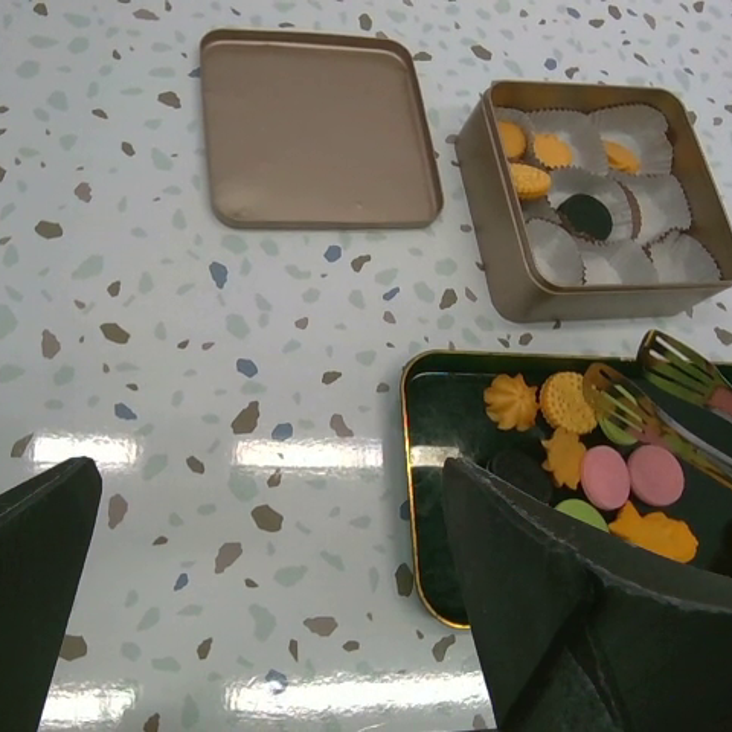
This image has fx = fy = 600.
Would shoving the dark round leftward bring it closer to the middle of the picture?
Yes
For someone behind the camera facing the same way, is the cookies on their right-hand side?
Yes
